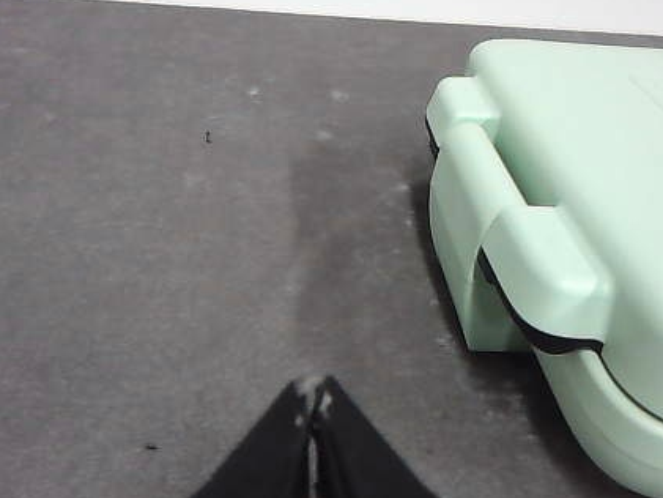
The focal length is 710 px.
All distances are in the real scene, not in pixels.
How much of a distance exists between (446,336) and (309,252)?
8.3 centimetres

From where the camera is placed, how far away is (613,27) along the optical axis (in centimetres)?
72.8

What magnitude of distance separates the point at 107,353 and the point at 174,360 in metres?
0.03

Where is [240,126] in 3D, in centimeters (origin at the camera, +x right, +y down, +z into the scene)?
(-6.1, -8.1, 47.0)

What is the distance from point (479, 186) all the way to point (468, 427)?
3.70 inches

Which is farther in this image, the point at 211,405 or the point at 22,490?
the point at 211,405

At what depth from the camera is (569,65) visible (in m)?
0.36

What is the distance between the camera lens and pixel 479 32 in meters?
0.69

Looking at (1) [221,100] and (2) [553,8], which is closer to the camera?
(1) [221,100]

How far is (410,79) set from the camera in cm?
56.7

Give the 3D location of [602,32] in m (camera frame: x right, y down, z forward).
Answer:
(0.273, -0.219, 0.728)

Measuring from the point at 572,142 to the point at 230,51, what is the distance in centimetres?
36.7

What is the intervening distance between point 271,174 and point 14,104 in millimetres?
185

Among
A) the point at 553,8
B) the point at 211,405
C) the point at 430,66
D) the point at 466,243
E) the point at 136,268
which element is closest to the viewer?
the point at 211,405

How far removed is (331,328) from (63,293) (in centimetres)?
11.9

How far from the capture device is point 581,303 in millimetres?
228

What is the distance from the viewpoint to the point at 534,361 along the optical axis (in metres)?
0.31

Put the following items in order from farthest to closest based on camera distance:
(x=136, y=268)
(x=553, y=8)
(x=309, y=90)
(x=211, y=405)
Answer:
(x=553, y=8) → (x=309, y=90) → (x=136, y=268) → (x=211, y=405)

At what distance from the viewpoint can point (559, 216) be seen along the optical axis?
25.4 centimetres

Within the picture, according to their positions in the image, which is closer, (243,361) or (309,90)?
(243,361)

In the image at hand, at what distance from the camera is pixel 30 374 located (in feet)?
0.90

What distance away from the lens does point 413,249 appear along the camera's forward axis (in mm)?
370

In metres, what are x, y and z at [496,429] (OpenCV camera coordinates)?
(0.062, 0.068, 0.275)
